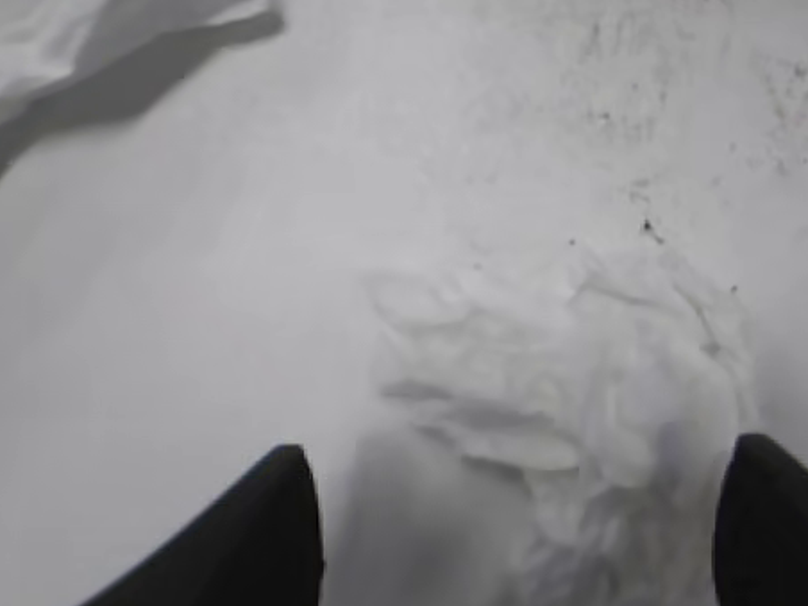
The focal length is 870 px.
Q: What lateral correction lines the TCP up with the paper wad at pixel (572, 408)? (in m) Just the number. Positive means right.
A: 0.008
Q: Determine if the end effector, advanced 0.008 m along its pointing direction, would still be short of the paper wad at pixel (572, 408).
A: yes
